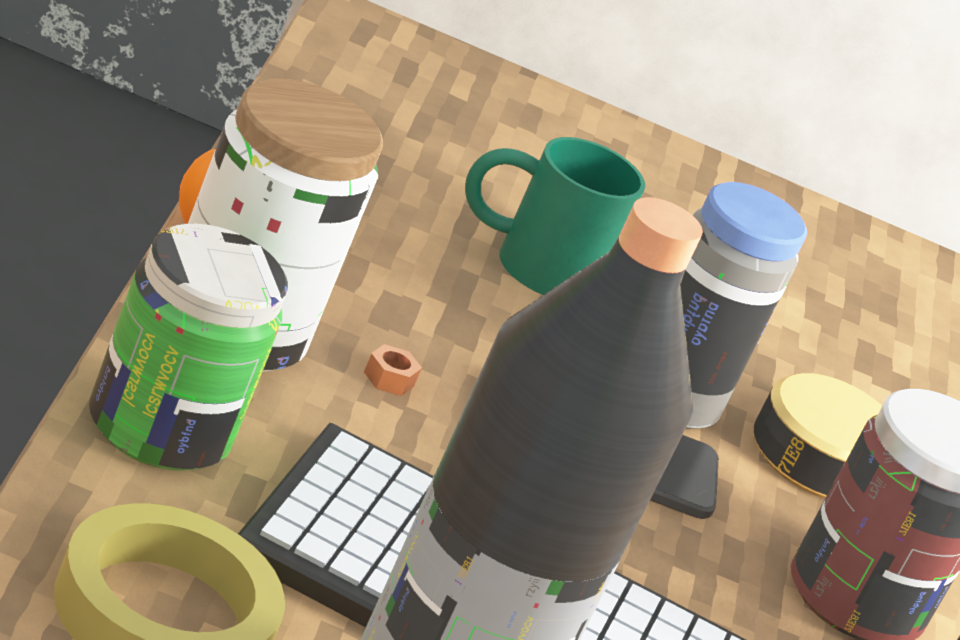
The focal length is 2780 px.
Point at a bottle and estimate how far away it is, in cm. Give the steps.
Pixel: (554, 451)
Edge pixels: (468, 399), (657, 484)
Apparent size = sqrt((657 - 468)^2 + (484 - 399)^2) = 207 px
Physical size ≈ 8.7 cm
Depth = focal length * physical size / apparent size = 2780 * 8.7 / 207 = 116.8 cm
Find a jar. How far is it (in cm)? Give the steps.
Pixel: (189, 347)
Edge pixels: (142, 462), (234, 232)
Apparent size = sqrt((234 - 142)^2 + (462 - 232)^2) = 248 px
Physical size ≈ 12.4 cm
Depth = focal length * physical size / apparent size = 2780 * 12.4 / 248 = 139.0 cm
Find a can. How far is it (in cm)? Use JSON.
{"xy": [811, 428], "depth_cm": 159.5}
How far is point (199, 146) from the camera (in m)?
3.353
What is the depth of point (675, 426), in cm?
114.1
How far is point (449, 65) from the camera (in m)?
1.896
